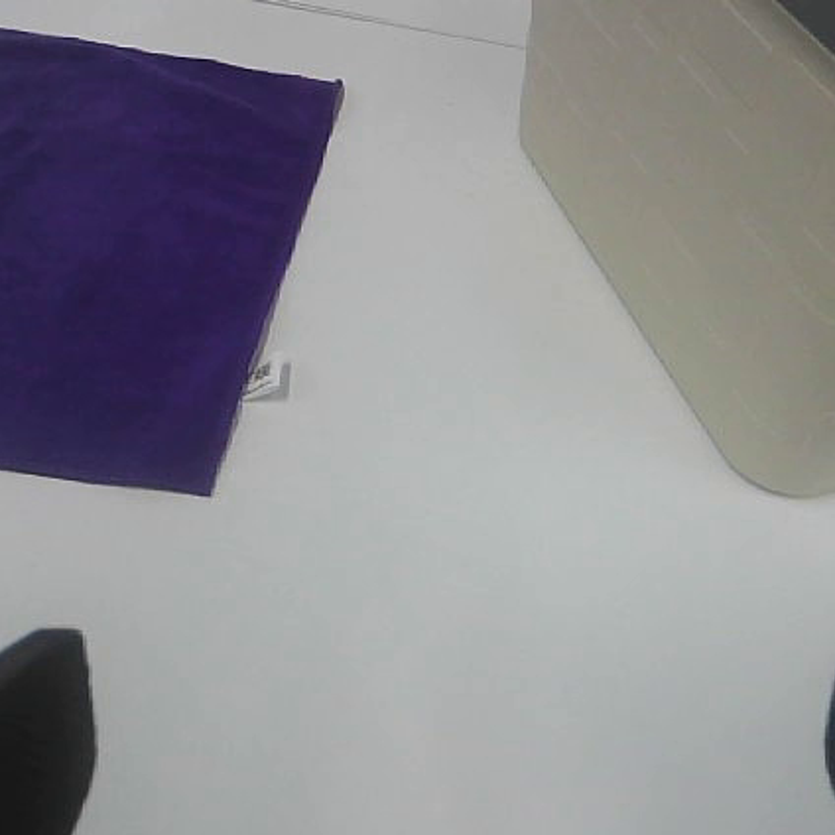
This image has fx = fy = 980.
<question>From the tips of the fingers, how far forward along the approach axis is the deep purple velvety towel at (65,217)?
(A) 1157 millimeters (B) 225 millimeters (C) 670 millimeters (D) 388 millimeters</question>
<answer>(D) 388 millimeters</answer>
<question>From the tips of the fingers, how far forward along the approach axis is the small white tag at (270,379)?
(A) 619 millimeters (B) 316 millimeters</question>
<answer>(B) 316 millimeters</answer>
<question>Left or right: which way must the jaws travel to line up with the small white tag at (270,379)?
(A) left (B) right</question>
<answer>(A) left</answer>
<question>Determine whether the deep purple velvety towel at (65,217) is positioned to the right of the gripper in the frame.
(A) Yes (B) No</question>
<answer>(B) No</answer>
